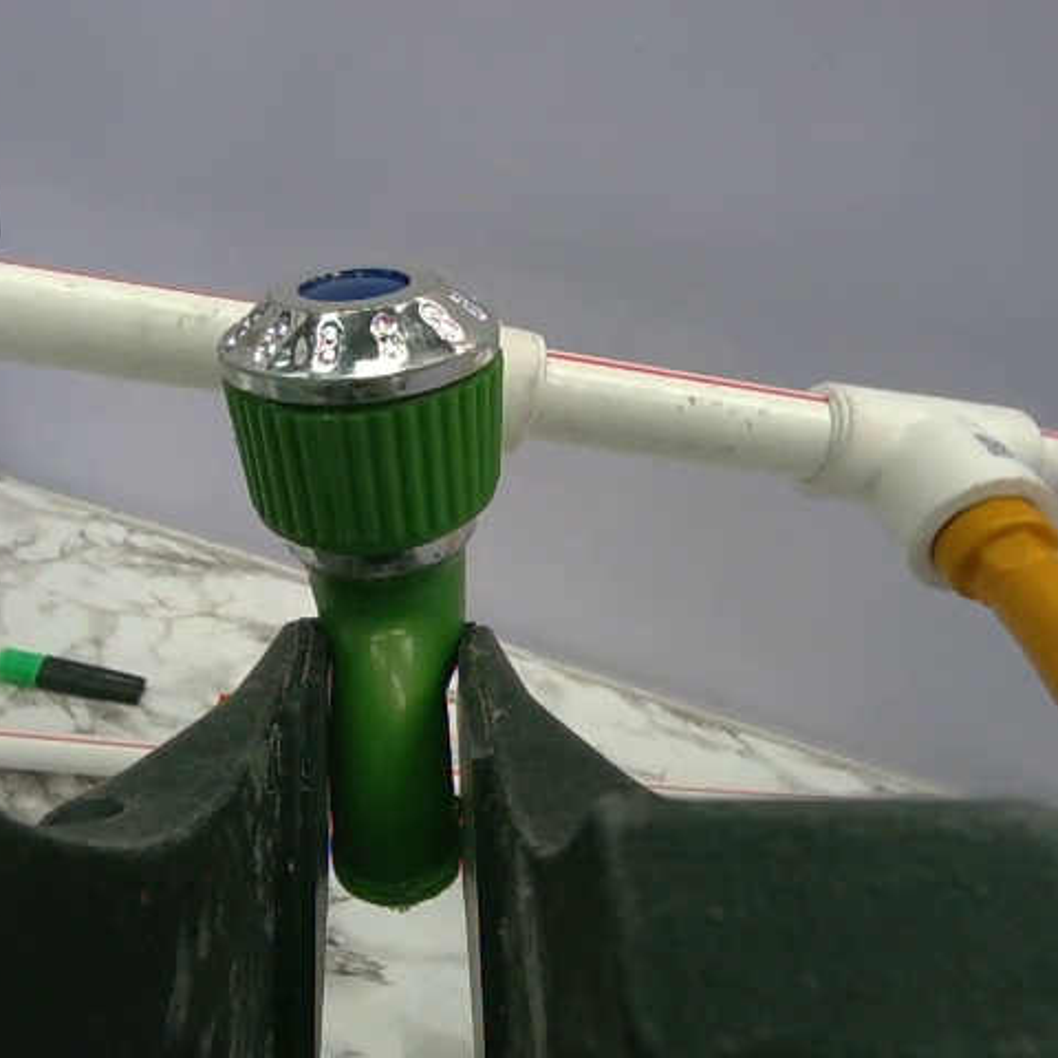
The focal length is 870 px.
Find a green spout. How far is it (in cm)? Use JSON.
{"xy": [391, 629], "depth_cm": 12.1}
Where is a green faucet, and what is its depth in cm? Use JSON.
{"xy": [362, 373], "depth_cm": 9.7}
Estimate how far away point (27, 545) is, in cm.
75.3
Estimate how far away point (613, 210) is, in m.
0.58
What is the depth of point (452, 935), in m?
0.51
